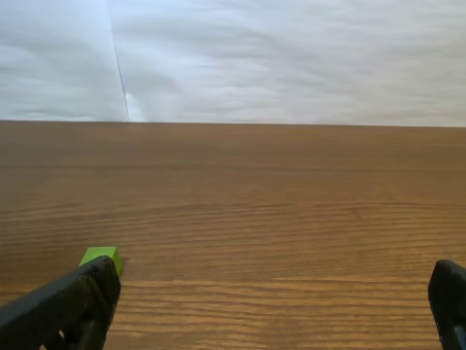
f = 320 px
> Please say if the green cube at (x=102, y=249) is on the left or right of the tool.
left
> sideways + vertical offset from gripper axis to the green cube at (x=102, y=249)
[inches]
6.6 inches left; 5.2 inches down
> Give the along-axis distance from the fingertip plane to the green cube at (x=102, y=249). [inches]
roughly 6.3 inches
